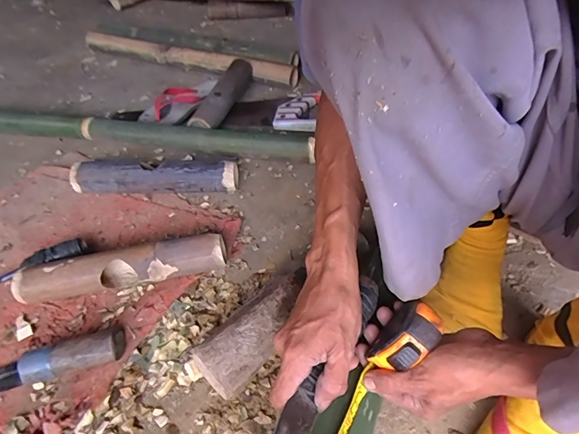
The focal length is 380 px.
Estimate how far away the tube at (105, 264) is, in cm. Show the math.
Opposite edges: (10, 289), (225, 249)
True span ≈ 30.5 cm
Span in the image = √((225 - 10)² + (289 - 249)²) = 219 px
Distance = focal length × true span / span in the image = 380 × 30.5 / 219 = 52.9 cm
